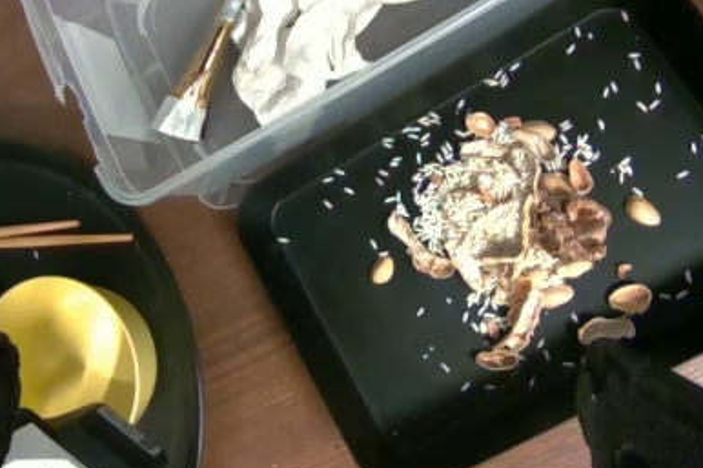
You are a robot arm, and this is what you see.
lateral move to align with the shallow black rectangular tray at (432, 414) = Right: 3.1 inches
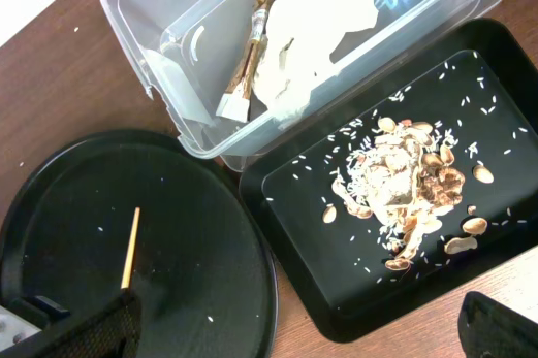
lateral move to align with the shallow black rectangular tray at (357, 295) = Right: 2.3 inches
